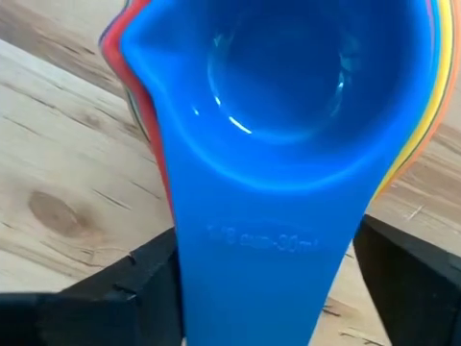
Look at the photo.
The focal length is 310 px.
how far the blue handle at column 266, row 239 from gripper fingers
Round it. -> Around 4 cm
